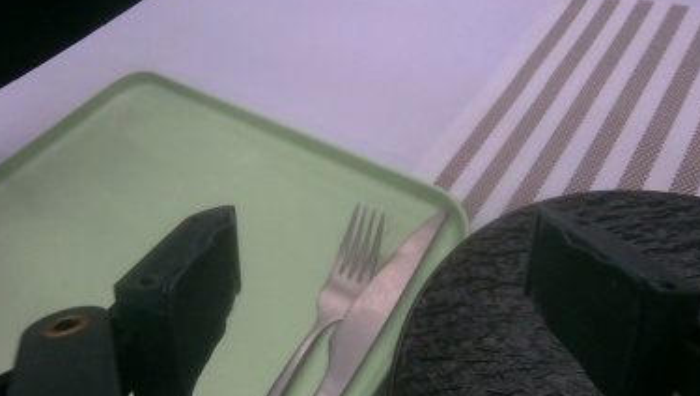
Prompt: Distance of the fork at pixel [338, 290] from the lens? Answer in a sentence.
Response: The fork at pixel [338, 290] has a depth from the camera of 22.2 cm.

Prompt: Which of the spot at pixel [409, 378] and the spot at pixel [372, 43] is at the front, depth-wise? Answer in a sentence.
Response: Comparing the spot at pixel [409, 378] with the spot at pixel [372, 43], the nearer to the camera is the spot at pixel [409, 378].

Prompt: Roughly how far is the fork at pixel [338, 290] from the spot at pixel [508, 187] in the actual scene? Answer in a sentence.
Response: The distance from the fork at pixel [338, 290] to the spot at pixel [508, 187] is 11.7 cm.

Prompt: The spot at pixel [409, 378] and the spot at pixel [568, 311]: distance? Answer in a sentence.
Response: The real-world distance between the spot at pixel [409, 378] and the spot at pixel [568, 311] is approximately 11.0 cm.

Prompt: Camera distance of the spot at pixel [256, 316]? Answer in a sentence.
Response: Looking through the camera, the spot at pixel [256, 316] is about 22.3 cm away.

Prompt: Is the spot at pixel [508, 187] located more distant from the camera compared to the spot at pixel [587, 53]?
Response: no

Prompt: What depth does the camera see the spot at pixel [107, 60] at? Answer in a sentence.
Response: The spot at pixel [107, 60] has a depth from the camera of 44.7 cm.

